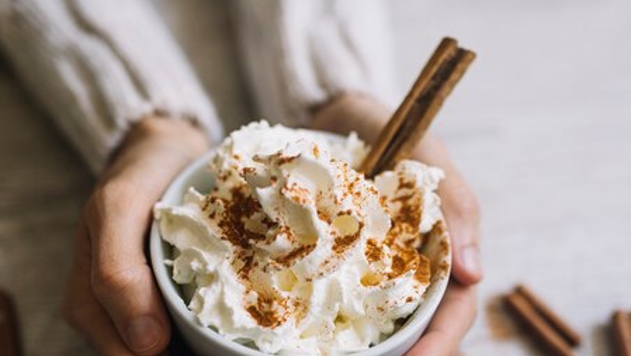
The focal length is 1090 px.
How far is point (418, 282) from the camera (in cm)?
40.4
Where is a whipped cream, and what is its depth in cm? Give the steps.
Pixel: (304, 242)
Edges: (160, 234), (447, 248)
Apparent span = √((447 - 160)² + (248 - 234)²) = 287 px
True span ≈ 10.6 cm
Distance from the camera = focal length × true span / apparent span = 1090 × 10.6 / 287 = 40.3 cm
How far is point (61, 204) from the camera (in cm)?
54.0
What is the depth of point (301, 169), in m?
0.40
